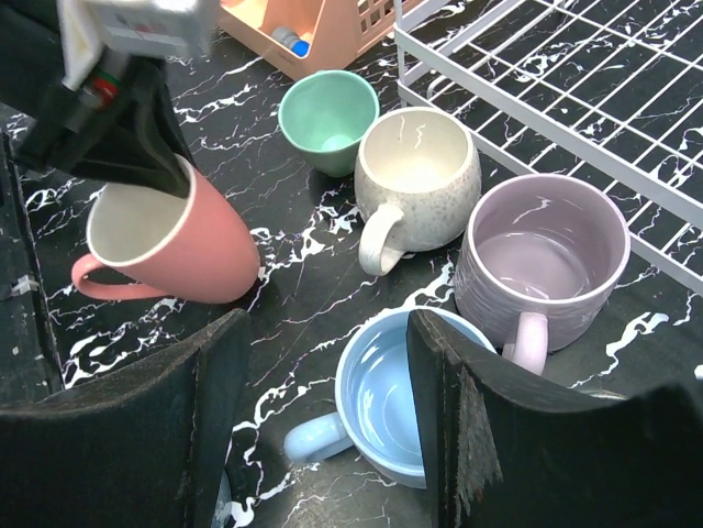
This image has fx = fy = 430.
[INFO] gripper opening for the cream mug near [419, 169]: 9 centimeters.
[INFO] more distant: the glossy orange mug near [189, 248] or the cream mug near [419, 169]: The cream mug.
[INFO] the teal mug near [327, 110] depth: 41 centimeters.
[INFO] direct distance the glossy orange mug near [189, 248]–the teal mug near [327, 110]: 21 centimeters.
